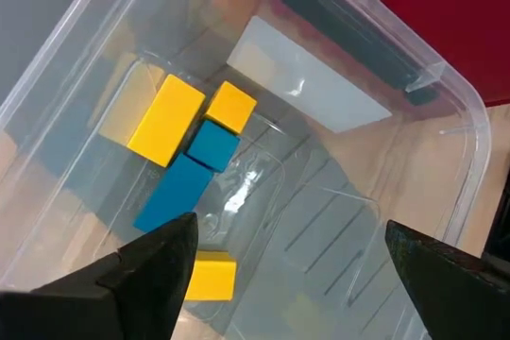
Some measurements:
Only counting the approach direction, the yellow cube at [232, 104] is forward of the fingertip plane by 15.3 cm.
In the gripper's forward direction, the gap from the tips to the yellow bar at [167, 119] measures 12.1 cm.
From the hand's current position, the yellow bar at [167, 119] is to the left.
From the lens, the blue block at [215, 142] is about 24.5 cm away.
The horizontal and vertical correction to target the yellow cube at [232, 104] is 3.4 cm left and 2.3 cm up.
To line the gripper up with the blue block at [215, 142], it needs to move 4.7 cm left.
